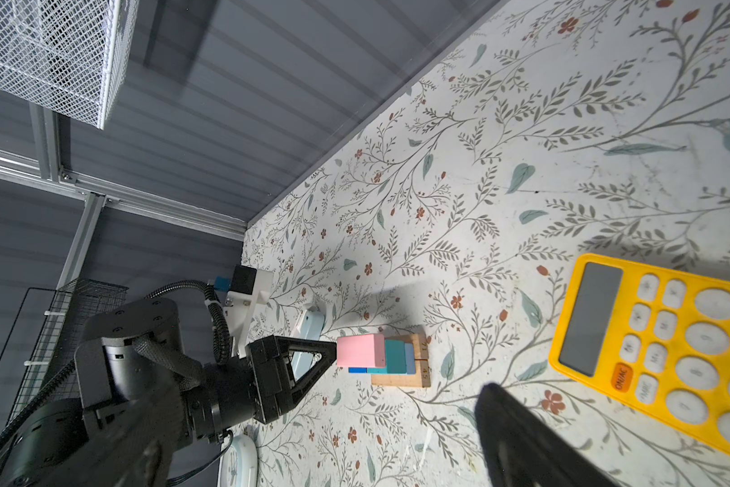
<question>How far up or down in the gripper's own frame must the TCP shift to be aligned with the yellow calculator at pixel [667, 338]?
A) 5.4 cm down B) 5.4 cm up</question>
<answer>A</answer>
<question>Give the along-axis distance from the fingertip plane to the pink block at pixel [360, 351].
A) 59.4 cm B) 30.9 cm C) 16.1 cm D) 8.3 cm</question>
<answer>C</answer>
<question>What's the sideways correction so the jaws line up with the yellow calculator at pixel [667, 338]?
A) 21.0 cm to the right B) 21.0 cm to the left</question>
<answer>A</answer>
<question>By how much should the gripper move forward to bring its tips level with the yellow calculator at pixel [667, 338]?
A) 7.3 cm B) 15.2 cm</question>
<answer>A</answer>
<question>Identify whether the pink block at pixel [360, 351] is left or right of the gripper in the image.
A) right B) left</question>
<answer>A</answer>
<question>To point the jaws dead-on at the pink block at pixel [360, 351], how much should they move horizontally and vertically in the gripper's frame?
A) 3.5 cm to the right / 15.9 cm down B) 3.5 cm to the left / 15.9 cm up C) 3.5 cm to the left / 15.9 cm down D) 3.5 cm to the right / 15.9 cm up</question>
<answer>A</answer>
